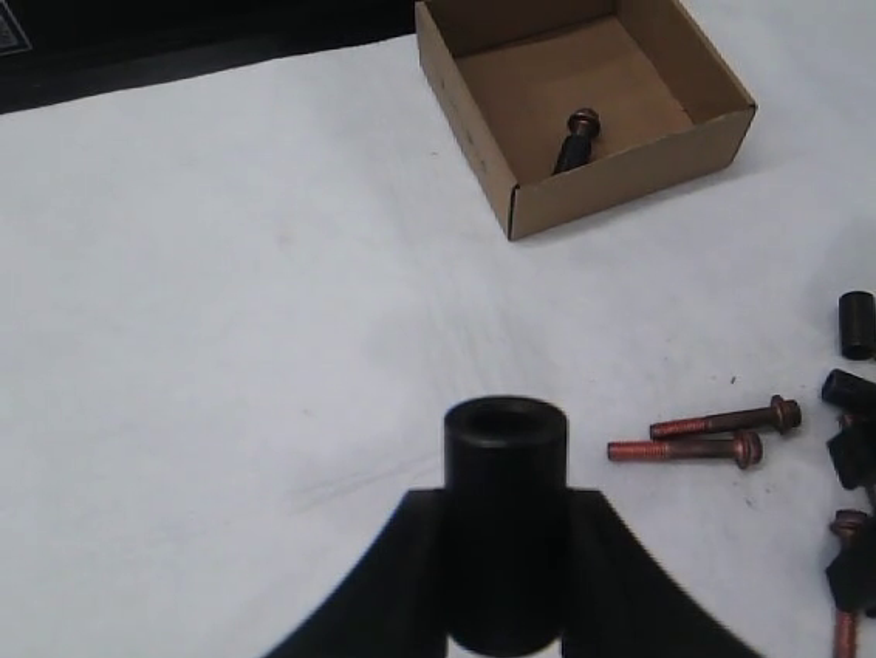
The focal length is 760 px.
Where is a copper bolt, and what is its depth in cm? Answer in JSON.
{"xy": [745, 448], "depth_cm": 36.3}
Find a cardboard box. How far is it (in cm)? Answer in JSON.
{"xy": [511, 65], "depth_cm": 48.9}
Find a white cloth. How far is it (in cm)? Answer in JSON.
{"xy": [259, 277], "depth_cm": 41.3}
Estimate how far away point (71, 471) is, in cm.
36.1
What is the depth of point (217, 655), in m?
0.326
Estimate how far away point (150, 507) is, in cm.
35.4
